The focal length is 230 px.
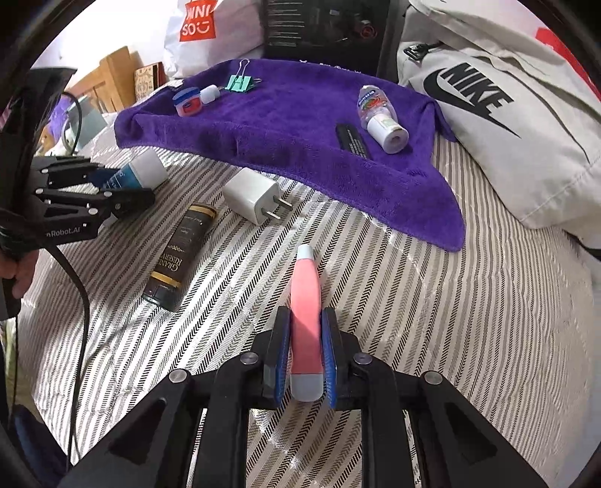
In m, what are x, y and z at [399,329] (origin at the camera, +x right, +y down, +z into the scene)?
(0.055, 0.043, 0.123)

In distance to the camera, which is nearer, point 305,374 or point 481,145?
point 305,374

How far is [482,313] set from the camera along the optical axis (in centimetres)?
12.7

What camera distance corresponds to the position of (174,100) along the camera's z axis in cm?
19.9

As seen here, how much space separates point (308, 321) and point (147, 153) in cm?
18.5

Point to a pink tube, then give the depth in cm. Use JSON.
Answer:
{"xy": [305, 300], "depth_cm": 12.0}

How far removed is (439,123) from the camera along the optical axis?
220 mm

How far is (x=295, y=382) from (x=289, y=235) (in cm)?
9.0

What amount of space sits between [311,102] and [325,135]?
0.271 ft

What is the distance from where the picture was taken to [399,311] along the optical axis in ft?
0.421

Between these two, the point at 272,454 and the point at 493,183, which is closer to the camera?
the point at 272,454

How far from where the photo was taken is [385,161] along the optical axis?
185 mm

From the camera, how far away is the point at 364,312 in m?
0.128

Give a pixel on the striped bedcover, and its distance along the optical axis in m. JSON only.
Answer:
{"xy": [450, 319], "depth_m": 0.126}

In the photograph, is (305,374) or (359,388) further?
(305,374)

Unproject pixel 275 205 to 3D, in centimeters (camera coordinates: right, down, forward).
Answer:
(-2.0, -3.4, 15.5)

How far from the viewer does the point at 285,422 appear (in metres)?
0.097

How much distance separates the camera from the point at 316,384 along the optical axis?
10.1cm

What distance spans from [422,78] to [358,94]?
0.094 m
